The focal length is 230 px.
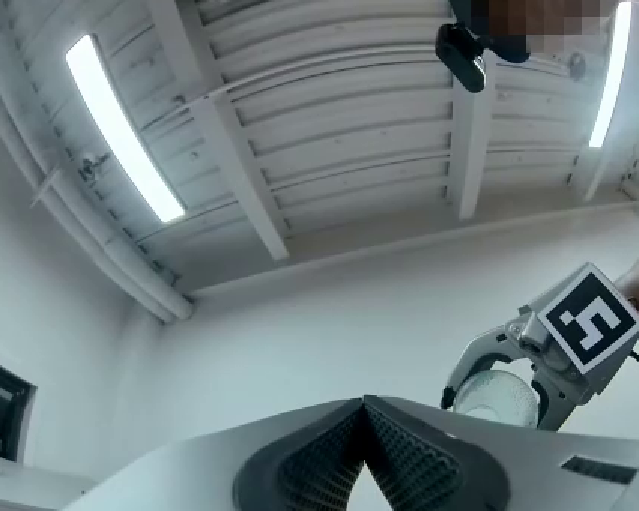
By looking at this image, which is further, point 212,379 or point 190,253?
point 190,253

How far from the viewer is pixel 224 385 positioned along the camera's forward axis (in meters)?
1.620

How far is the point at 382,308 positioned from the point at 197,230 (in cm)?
175.2

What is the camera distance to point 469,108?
111.6cm

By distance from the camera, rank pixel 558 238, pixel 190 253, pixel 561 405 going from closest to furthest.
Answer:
1. pixel 561 405
2. pixel 558 238
3. pixel 190 253

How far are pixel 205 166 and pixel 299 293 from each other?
1.246m

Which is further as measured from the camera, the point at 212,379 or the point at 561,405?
the point at 212,379

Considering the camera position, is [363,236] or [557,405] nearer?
[557,405]

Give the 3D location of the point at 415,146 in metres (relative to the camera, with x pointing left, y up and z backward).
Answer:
(-0.691, 0.846, -1.540)

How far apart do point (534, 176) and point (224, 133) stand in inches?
102.70

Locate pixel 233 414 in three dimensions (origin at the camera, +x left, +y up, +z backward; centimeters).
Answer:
(67.9, -113.1, -143.8)

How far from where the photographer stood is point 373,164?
165.5 cm

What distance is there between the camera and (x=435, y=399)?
1054 mm

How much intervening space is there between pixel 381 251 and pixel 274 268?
90.8 cm

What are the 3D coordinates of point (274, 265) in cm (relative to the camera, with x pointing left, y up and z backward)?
(38.6, -8.1, -196.6)

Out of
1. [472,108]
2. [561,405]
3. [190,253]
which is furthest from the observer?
[190,253]

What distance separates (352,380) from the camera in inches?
52.09

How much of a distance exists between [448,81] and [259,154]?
141.3 cm

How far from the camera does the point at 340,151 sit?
159.7 centimetres

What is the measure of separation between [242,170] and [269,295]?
1080 mm

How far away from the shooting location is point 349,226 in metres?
2.014

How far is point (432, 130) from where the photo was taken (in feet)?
4.730

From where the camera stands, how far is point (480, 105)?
1.061 m
